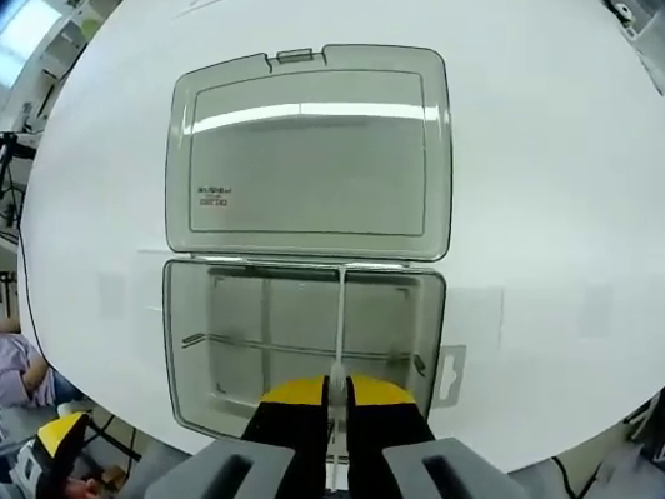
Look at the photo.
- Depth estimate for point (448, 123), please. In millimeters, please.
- Maybe 118 mm.
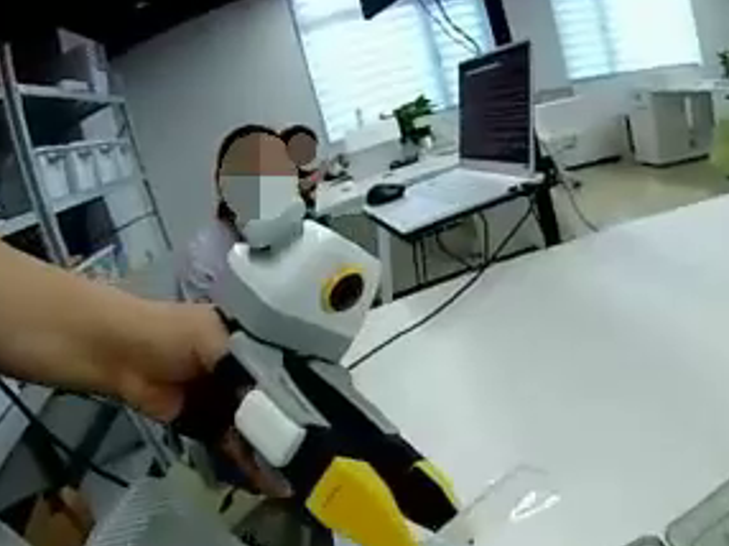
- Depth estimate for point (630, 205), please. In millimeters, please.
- Maybe 3189 mm.
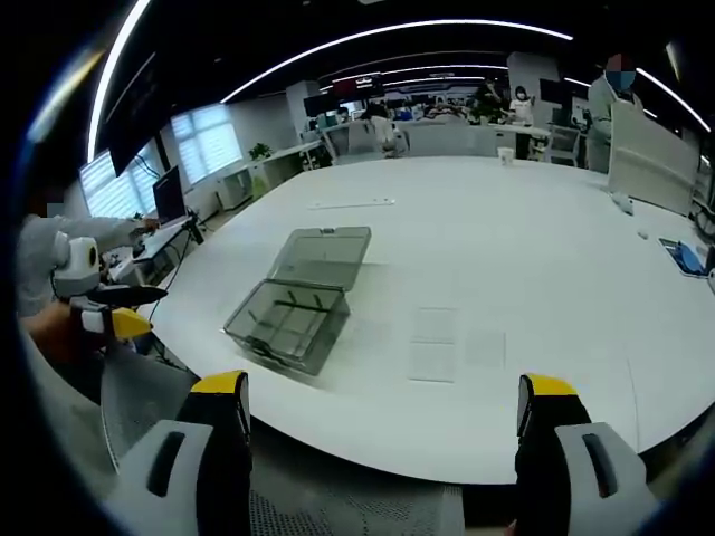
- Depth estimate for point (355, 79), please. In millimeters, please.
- Maybe 2222 mm.
